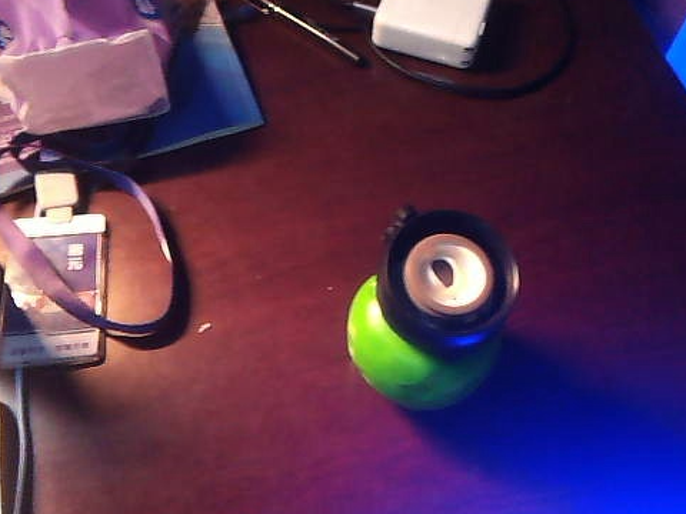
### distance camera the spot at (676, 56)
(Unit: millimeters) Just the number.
620

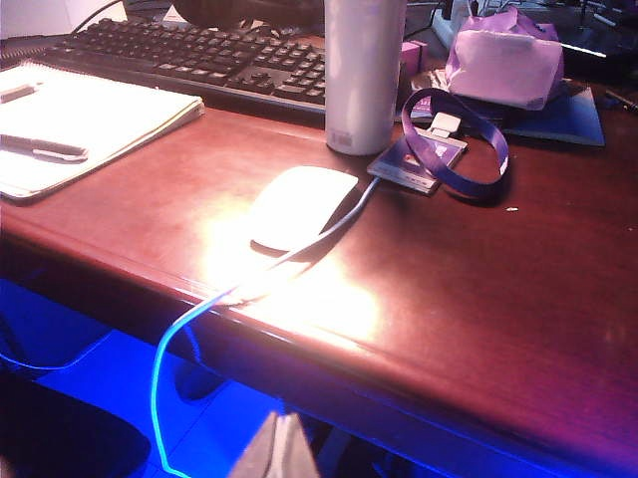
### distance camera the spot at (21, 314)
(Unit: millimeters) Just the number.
1094

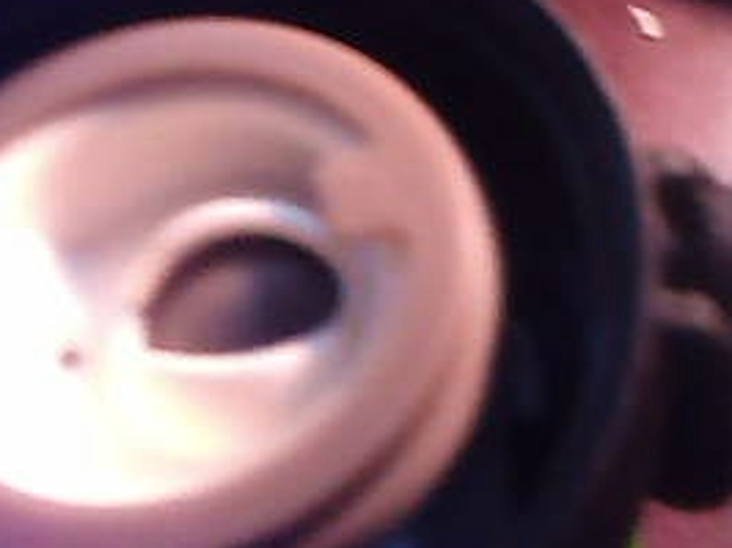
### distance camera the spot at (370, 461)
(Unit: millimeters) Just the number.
70

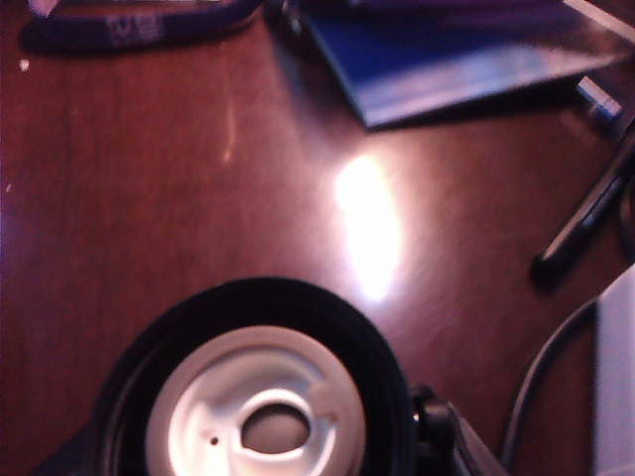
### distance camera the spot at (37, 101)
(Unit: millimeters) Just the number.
199

